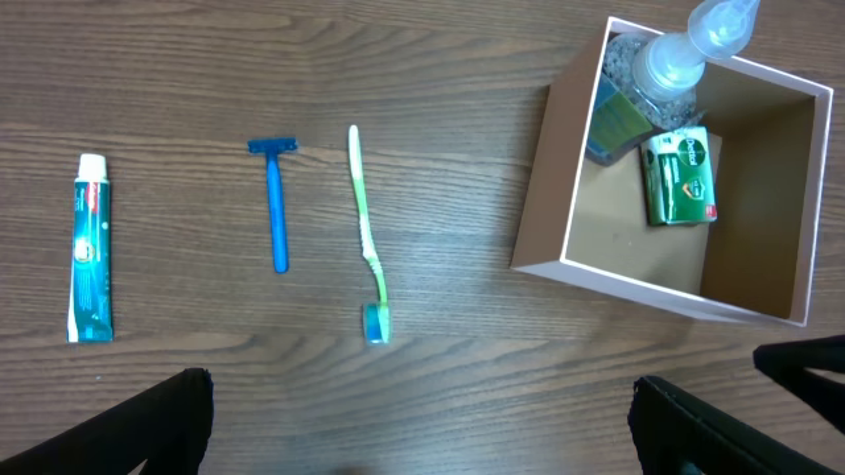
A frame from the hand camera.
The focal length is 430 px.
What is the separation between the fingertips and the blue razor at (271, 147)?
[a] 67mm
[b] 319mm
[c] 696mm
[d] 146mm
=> b
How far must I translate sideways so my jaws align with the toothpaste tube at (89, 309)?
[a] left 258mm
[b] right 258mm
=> a
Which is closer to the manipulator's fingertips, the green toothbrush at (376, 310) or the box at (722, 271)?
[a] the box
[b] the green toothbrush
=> b
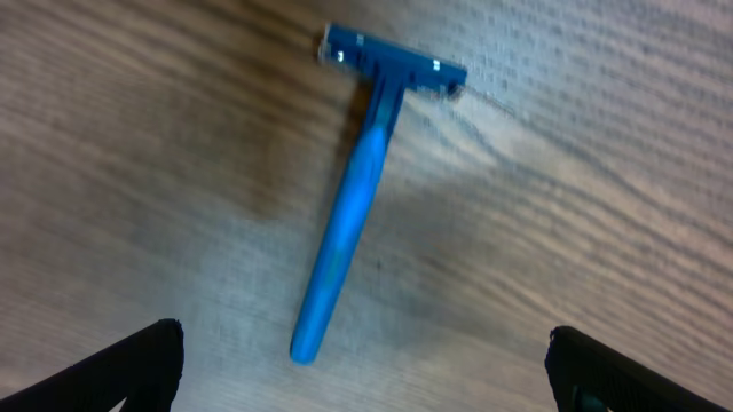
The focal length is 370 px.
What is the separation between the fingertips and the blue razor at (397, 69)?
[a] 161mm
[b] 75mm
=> b
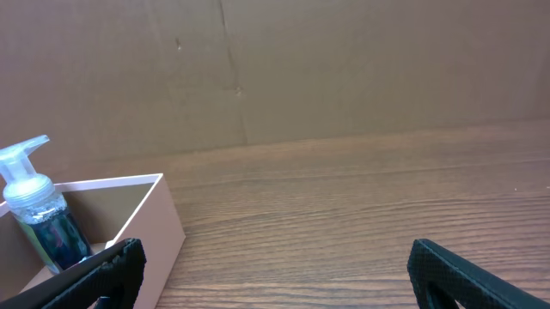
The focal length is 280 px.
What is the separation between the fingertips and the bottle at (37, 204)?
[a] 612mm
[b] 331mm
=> b
